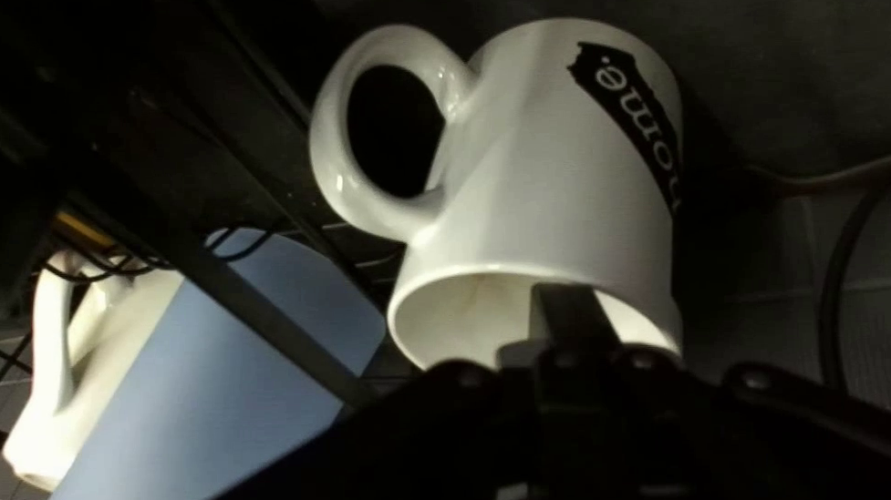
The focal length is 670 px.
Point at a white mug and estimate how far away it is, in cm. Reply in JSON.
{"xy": [545, 205], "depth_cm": 17.4}
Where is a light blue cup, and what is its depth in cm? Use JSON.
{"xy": [213, 408], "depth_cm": 24.4}
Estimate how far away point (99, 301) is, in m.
0.31
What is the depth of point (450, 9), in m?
0.23
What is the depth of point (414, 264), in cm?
18.5
